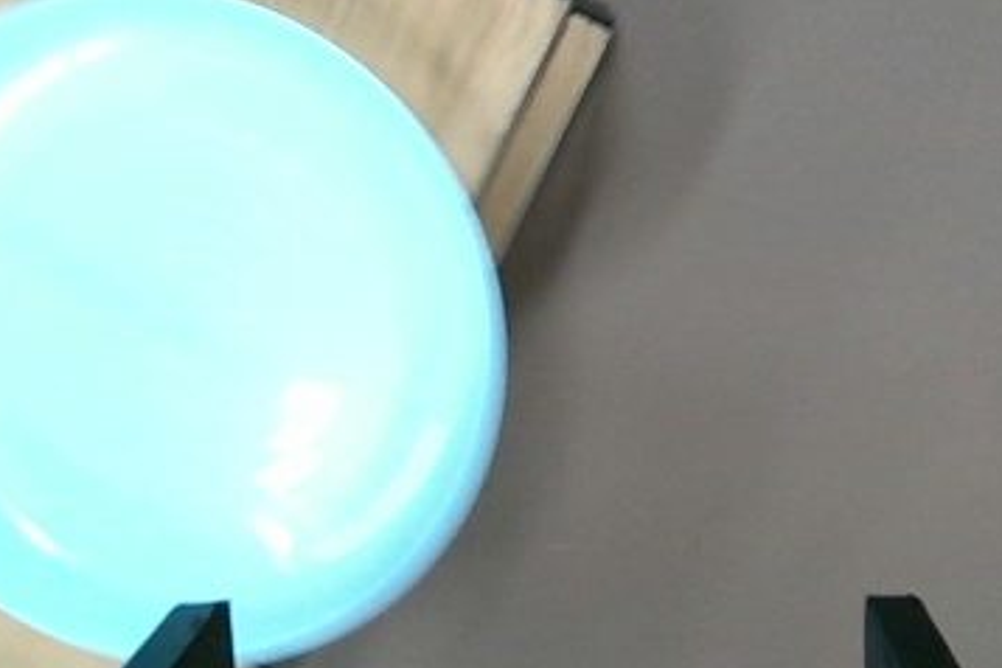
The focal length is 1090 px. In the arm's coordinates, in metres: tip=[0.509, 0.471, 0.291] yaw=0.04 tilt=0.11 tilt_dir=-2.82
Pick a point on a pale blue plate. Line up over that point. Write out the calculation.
Pale blue plate: at (161, 304)
Where the gripper would land: (664, 263)
Offset right in the image ≈ -0.128 m
Offset up in the image ≈ 0.018 m, ignoring height (the point only appears below the landing spot because of the viewpoint)
Image right, in the arm's axes = (cos(yaw), sin(yaw)) = (cos(0.04), sin(0.04)) = (0.999, 0.040)
Image up, in the arm's axes = (-sin(yaw), cos(yaw)) = (-0.040, 0.999)
Move = offset right * image right + offset up * image up = -0.128 * (0.999, 0.040) + 0.018 * (-0.040, 0.999) = (-0.129, 0.013) m
New position = tip + move = (0.509, 0.471) + (-0.129, 0.013) = (0.380, 0.484) m
Length of the move = sqrt((-0.129)^2 + 0.013^2) = 0.130 m
Lined up before the move (within 0.02 m)? 0.130 >= 0.02, so no
